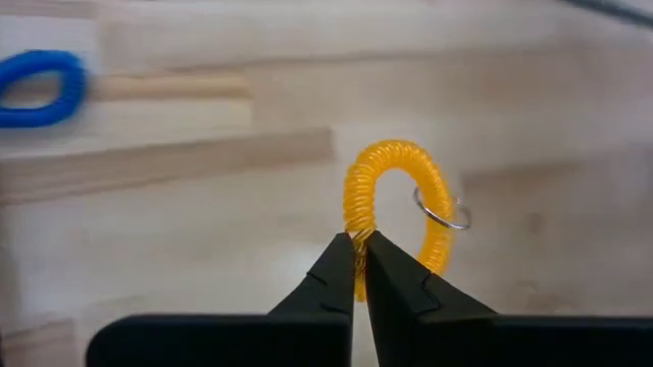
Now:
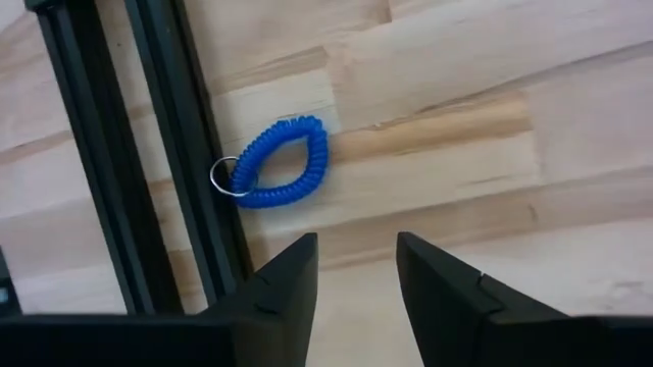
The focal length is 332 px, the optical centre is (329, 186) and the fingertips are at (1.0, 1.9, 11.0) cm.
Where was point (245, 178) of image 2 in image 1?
out of view
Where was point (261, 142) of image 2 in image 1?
[7, 65]
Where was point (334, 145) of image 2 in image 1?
[93, 84]
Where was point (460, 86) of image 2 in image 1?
[203, 58]
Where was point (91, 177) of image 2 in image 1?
out of view
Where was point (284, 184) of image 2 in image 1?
[30, 107]
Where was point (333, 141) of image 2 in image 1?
[92, 80]
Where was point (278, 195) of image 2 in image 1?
[23, 116]
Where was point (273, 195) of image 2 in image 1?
[18, 116]
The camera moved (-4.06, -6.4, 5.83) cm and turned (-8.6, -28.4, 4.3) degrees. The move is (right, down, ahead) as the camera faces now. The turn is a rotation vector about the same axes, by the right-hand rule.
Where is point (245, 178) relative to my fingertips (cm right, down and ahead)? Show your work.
Match in image 1: out of view, so can't triangulate
Depth by eye ≈ 17.0 cm
Right of the camera = (x - centre x) · depth / focal length = (245 - 329) · 17.0 / 332 = -4.3 cm
Down from the camera = (y - centre y) · depth / focal length = (178 - 186) · 17.0 / 332 = -0.4 cm
Offset = (right, down, depth) - fingertips = (-4.3, -0.4, 17.0) - (1.0, 1.9, 11.0) = (-5.3, -2.3, 6.0) cm
Between the fingers? no
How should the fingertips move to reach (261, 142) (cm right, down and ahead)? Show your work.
Match in image 1: (7, 65)
Lens distortion: small
With the camera's turn undone = (7, 65) rotated by (8.6, 28.4, -4.3) degrees = (220, 61)
Parallax in y = 61 - 142 = -81 px
Pixels from centre = 61 - 186 = -125 px
Depth = (focal length · move down - pixels from centre · move ahead) / parallax = (332 · (-6.4) - (-125) · 5.83) / (-81) = (-2124.8 - (-728.75)) / (-81) = -1396.05 / (-81) = 17.2 cm
Right of the camera = (x - centre x) · depth / focal length = (261 - 329) · 17.2 / 332 = -3.5 cm
Down from the camera = (y - centre y) · depth / focal length = (142 - 186) · 17.2 / 332 = -2.3 cm
Offset = (right, down, depth) - fingertips = (-3.5, -2.3, 17.2) - (1.0, 1.9, 11.0) = (-4.5, -4.2, 6.2) cm
Between the fingers? no
